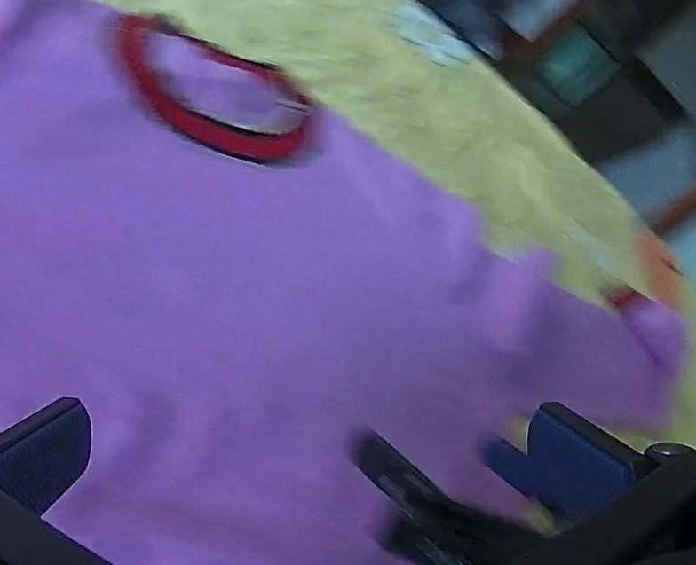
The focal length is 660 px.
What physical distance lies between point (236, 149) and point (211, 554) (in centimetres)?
26.9

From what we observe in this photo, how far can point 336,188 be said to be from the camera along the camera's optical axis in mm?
494

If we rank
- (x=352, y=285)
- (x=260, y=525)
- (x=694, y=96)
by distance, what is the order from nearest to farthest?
(x=260, y=525) < (x=352, y=285) < (x=694, y=96)

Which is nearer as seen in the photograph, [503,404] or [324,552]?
[324,552]

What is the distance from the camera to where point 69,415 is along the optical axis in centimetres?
12.2

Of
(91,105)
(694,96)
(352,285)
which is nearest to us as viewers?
(91,105)

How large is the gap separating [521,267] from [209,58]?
33.1 centimetres

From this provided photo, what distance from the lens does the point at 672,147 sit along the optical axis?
1813 mm

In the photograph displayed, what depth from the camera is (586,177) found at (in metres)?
0.787

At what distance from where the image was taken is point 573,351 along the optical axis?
1.906ft

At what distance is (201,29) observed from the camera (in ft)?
1.651

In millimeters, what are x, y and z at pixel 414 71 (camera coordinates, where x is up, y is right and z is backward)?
(222, 71, -670)

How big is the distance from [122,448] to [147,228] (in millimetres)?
132

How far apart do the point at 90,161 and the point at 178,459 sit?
181mm

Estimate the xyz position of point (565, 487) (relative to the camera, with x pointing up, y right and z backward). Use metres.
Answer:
(-0.041, 0.043, -0.121)

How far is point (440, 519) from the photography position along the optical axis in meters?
0.279

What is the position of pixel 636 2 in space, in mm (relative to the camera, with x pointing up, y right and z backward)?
(1726, 1835, -3593)

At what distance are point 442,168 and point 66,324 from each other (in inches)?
15.34

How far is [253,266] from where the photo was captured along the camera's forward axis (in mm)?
409

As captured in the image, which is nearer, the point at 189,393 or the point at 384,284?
the point at 189,393

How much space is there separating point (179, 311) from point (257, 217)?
95 mm

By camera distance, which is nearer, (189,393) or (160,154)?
(189,393)

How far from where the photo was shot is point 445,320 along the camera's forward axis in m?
0.485
